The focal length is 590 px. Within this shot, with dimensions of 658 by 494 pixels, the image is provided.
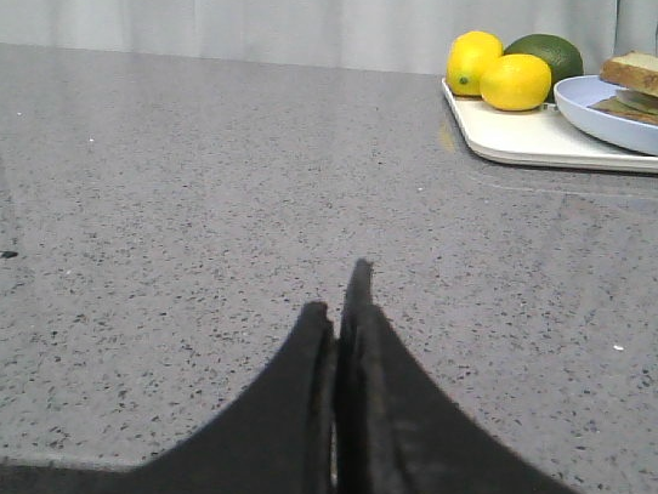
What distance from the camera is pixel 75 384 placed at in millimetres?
225

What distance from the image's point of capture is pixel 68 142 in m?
0.456

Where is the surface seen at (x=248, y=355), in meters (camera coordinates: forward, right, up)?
(0.243, -0.032, -0.043)

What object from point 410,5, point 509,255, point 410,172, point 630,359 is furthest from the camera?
point 410,5

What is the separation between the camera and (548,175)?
439 mm

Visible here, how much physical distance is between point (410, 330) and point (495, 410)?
54 millimetres

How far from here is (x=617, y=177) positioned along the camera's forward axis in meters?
0.442

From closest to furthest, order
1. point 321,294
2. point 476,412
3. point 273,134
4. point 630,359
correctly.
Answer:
point 476,412, point 630,359, point 321,294, point 273,134

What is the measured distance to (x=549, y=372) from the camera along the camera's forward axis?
24.1cm

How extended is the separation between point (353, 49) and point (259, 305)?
1.811ft

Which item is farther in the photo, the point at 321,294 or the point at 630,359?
the point at 321,294

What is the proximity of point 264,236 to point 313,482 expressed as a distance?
26.9 cm

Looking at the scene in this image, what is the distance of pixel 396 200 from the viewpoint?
1.262 feet

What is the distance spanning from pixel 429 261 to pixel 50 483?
7.72 inches

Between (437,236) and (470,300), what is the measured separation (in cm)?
6.6

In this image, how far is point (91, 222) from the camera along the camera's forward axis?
0.340 meters

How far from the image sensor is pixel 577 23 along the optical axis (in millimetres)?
724

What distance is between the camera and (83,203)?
14.23 inches

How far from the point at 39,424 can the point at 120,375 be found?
1.23 inches

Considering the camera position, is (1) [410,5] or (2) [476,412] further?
(1) [410,5]

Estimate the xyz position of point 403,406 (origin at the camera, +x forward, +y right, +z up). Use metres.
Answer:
(0.082, 0.010, -0.021)

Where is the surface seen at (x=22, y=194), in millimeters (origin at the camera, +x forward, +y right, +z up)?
(369, -186, 32)

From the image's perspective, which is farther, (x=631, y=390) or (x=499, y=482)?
(x=631, y=390)
